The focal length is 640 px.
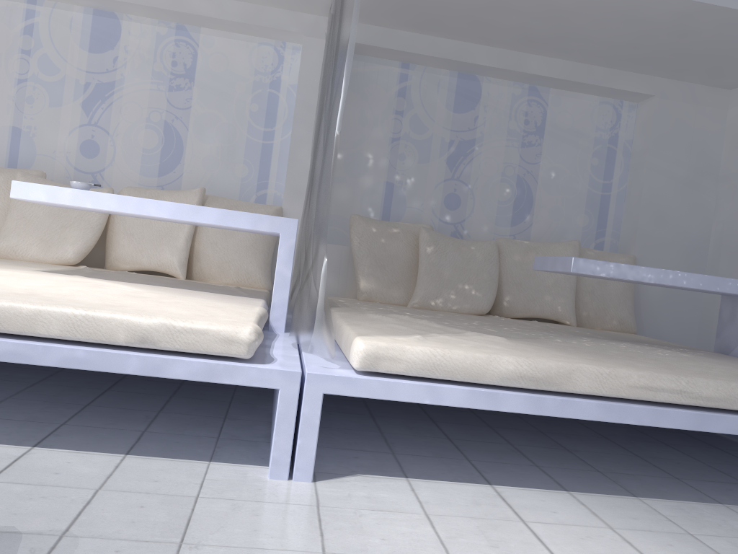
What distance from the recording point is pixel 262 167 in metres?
3.88

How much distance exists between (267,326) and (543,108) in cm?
247

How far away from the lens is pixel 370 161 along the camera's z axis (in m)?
3.97

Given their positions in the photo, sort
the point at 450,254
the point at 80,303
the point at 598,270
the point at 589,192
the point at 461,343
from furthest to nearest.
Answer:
the point at 589,192, the point at 450,254, the point at 598,270, the point at 461,343, the point at 80,303

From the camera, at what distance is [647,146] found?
401 centimetres

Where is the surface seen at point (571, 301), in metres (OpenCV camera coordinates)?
(1.17, 0.14, 3.71)

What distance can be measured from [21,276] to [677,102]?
3780mm

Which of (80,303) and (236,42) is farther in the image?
(236,42)

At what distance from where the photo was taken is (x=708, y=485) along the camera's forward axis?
7.28 feet

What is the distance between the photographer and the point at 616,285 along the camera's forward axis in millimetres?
3854

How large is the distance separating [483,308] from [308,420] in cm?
201

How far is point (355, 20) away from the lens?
1.72m

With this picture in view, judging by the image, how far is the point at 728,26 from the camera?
3151 mm

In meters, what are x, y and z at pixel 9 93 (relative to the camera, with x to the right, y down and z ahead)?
(-2.06, -1.05, 3.67)

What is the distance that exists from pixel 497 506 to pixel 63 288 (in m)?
1.45

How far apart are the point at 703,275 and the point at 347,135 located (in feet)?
7.06

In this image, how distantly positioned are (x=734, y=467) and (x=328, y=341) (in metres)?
1.80

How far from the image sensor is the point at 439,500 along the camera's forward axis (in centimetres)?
172

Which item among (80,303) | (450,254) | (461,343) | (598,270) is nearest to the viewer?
(80,303)

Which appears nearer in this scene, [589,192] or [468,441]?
[468,441]

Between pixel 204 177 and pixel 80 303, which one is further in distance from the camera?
pixel 204 177

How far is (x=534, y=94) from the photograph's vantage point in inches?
161

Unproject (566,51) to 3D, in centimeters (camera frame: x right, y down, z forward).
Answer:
(116, -133, 376)
